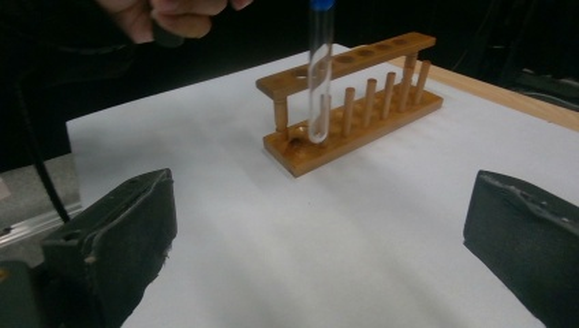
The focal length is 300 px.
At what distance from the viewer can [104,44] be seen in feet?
0.814

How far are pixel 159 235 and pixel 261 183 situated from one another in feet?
0.717

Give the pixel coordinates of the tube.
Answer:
(318, 75)

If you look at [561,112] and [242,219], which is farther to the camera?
[561,112]

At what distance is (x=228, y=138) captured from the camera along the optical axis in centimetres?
36.9

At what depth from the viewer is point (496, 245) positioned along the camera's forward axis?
72mm

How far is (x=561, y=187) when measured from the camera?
0.907ft

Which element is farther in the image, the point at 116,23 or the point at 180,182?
the point at 180,182

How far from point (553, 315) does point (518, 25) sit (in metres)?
1.743

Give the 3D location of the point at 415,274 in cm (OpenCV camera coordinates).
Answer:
(9.4, 8.1, 21.8)

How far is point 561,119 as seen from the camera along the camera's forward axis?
1.304 ft

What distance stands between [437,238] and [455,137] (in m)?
0.159

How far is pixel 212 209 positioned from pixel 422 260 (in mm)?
184

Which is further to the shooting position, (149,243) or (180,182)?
(180,182)

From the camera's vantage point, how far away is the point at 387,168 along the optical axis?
1.020 feet

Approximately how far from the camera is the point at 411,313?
7.76 inches

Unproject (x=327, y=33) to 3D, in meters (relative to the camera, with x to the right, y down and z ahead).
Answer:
(0.022, -0.076, 0.170)

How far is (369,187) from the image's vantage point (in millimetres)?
290
